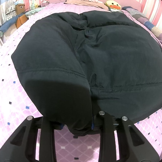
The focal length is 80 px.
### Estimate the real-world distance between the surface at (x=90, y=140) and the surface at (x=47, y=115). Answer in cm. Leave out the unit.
11.8

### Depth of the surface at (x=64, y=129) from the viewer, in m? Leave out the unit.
0.131

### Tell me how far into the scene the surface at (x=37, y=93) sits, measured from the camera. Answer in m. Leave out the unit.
0.060

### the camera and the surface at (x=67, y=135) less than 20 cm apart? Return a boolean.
True

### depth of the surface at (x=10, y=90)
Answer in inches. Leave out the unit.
5.7

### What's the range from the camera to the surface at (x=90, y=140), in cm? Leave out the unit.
12.5

